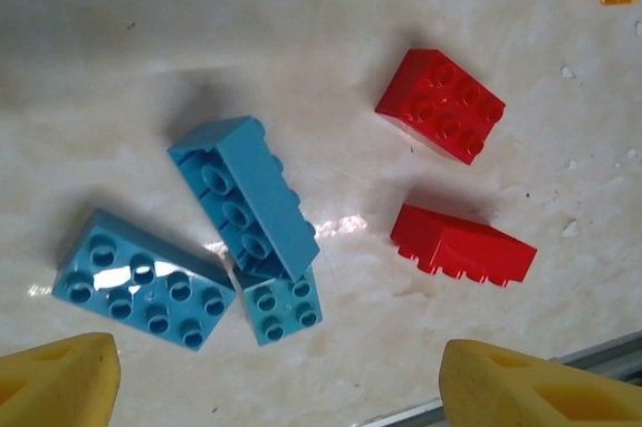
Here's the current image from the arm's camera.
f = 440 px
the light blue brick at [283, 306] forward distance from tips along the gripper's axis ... 83 millimetres
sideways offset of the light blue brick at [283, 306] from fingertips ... right: 1 millimetre
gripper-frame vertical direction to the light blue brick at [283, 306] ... down
